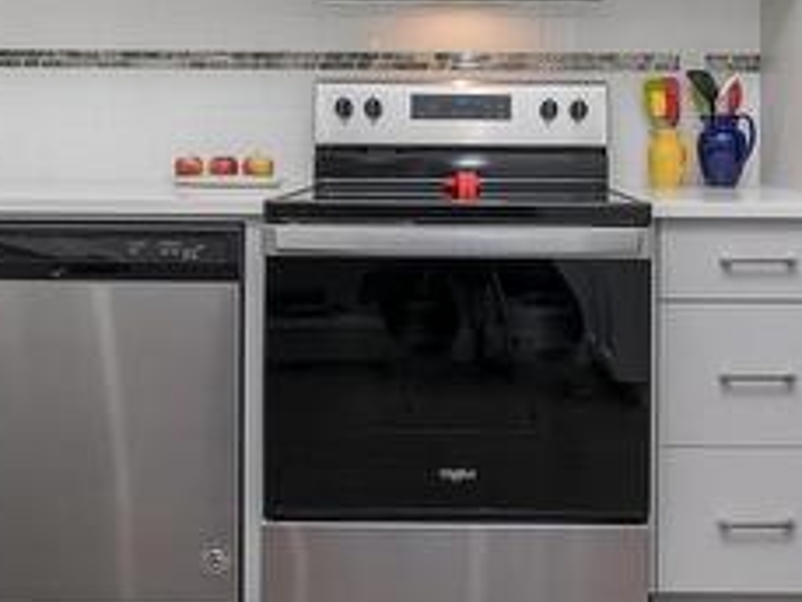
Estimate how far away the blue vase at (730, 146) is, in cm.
295.1
